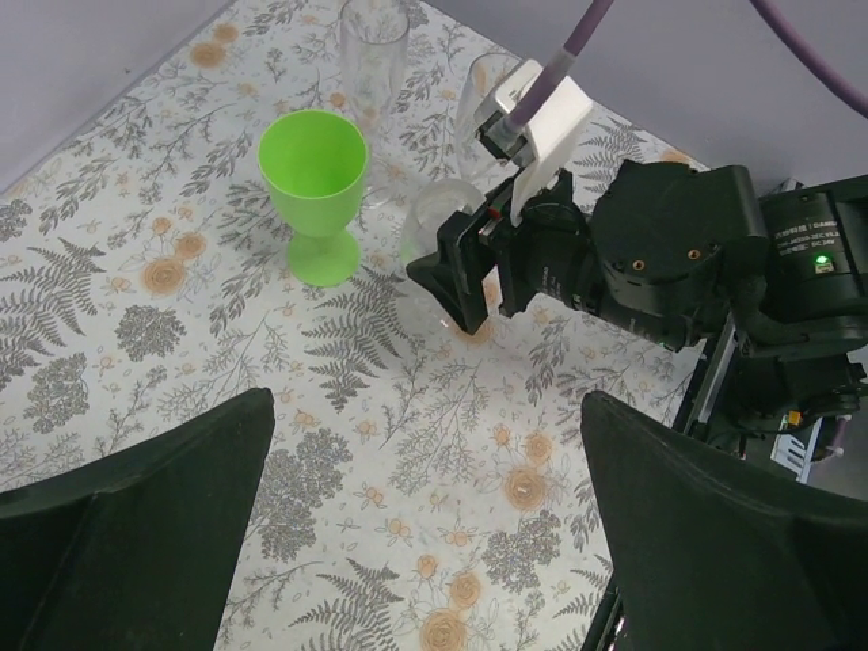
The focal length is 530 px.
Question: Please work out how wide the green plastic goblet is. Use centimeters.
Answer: 6.9 centimetres

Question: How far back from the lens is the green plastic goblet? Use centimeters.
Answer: 44.5 centimetres

